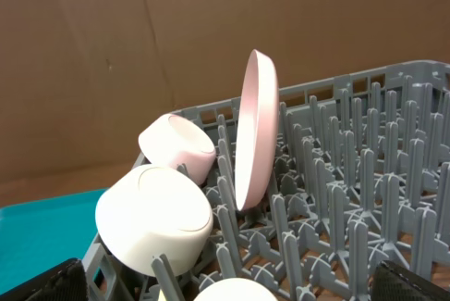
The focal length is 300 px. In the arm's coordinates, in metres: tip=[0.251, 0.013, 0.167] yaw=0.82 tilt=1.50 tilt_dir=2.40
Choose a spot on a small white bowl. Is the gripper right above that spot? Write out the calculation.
Small white bowl: pixel (153, 213)
Going straight down, the gripper lands: below the image
Offset right in the image ≈ -0.083 m
Offset up in the image ≈ 0.145 m
Image right, in the arm's axes = (cos(yaw), sin(yaw)) = (cos(0.82), sin(0.82)) = (0.682, 0.731)
Image up, in the arm's axes = (-sin(yaw), cos(yaw)) = (-0.731, 0.682)
Move = offset right · image right + offset up · image up = -0.083 · (0.682, 0.731) + 0.145 · (-0.731, 0.682) = (-0.163, 0.038) m
Target = tip + move = (0.251, 0.013) + (-0.163, 0.038) = (0.088, 0.051) m
Length of the move = √((-0.163)² + 0.038²) = 0.167 m
Lined up (within 0.02 m)? 0.167 ≥ 0.02, so no
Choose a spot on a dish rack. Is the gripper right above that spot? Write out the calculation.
Dish rack: pixel (353, 161)
Going straight down, the gripper lands: below the image
Offset right in the image ≈ 0.139 m
Offset up in the image ≈ 0.284 m
Image right, in the arm's axes = (cos(yaw), sin(yaw)) = (cos(0.82), sin(0.82)) = (0.682, 0.731)
Image up, in the arm's axes = (-sin(yaw), cos(yaw)) = (-0.731, 0.682)
Move = offset right · image right + offset up · image up = 0.139 · (0.682, 0.731) + 0.284 · (-0.731, 0.682) = (-0.113, 0.295) m
Target = tip + move = (0.251, 0.013) + (-0.113, 0.295) = (0.138, 0.308) m
Length of the move = √((-0.113)² + 0.295²) = 0.316 m
Lined up (within 0.02 m)? 0.316 ≥ 0.02, so no
